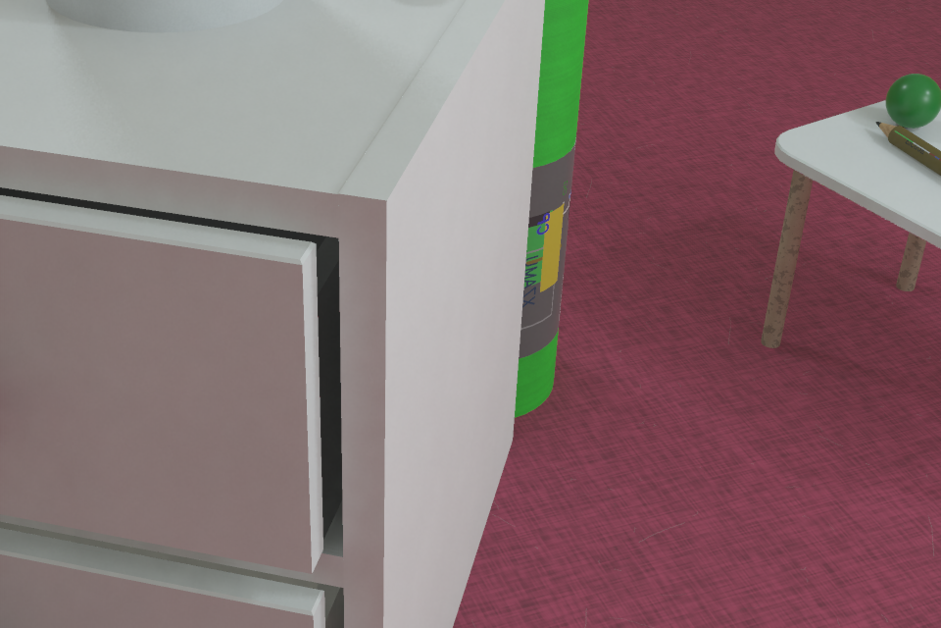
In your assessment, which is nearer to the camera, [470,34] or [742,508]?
[470,34]

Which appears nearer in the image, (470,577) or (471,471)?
(471,471)

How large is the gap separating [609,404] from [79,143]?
435 mm

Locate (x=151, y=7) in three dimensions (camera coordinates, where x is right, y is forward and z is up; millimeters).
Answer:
(-108, 458, 103)

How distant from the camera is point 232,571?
2.037 feet

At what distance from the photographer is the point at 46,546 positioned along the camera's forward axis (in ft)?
1.53

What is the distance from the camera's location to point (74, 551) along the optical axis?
464 mm

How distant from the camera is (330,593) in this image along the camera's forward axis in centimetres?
48.3

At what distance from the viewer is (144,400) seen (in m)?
0.41

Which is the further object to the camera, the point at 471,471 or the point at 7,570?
the point at 471,471

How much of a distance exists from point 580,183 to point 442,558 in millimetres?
485

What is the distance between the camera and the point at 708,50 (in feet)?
4.01

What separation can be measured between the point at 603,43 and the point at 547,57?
0.60m

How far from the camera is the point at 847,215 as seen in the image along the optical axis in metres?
0.97

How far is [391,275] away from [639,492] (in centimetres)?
35.2

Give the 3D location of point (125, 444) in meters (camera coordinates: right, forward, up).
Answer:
(-0.107, 0.422, -0.041)

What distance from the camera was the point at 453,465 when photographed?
0.55 metres
